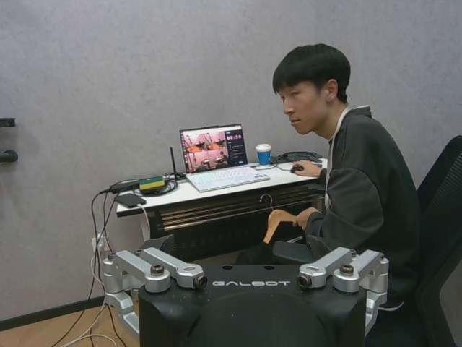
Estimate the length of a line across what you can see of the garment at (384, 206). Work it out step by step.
Real span: about 24.8 cm
Edge pixels: (328, 204), (419, 208)
Span in the image = sqrt((419 - 328)^2 + (208 - 204)^2) = 91 px
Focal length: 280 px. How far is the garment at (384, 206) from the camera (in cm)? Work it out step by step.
Depth = focal length * real span / span in the image = 280 * 24.8 / 91 = 76.3 cm
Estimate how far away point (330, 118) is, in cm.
82.5
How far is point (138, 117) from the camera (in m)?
1.519
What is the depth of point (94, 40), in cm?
138.2
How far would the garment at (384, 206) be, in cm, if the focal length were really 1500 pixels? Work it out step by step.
Depth = focal length * real span / span in the image = 1500 * 24.8 / 91 = 408.8 cm
